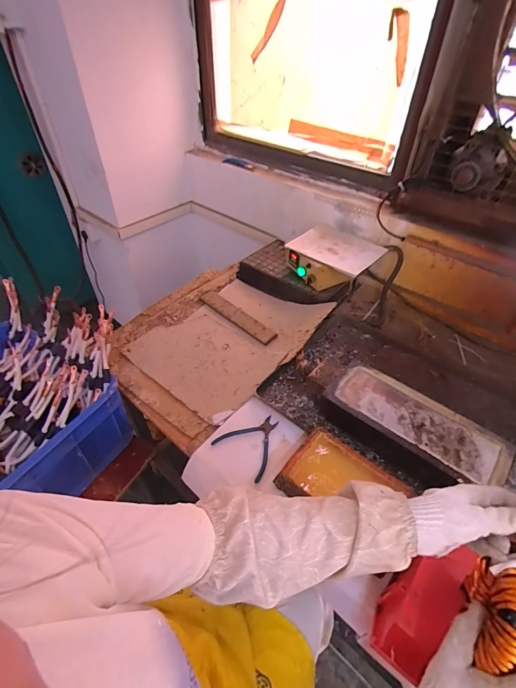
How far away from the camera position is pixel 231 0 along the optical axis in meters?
1.10

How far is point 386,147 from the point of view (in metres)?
1.01

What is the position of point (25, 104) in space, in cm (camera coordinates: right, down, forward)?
(-90.3, -92.8, 132.3)

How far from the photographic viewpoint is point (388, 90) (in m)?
0.96

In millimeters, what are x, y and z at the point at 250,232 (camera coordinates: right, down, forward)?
(-31, -478, 1469)

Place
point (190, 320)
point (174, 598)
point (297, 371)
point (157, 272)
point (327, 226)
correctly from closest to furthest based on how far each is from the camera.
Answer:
1. point (174, 598)
2. point (297, 371)
3. point (190, 320)
4. point (327, 226)
5. point (157, 272)

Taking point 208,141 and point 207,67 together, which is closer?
point 207,67

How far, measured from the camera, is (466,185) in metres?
0.90

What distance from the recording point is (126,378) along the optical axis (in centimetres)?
88.5

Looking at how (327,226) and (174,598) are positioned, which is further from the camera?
(327,226)

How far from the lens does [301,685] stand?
485 mm

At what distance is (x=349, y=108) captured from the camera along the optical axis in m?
1.07

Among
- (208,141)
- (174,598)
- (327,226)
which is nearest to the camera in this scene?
(174,598)

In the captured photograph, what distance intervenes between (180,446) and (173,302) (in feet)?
1.65

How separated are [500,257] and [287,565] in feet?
2.99

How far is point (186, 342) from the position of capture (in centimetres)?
97.9

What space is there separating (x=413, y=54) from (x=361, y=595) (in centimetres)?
122.0

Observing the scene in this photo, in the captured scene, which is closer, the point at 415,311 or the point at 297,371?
the point at 297,371

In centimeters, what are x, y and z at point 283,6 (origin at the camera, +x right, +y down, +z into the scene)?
(7.7, -101.1, 102.1)

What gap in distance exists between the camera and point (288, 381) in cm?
84.9

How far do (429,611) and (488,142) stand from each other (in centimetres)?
102.7

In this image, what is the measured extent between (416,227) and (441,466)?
67.8 cm

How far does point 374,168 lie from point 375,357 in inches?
23.85
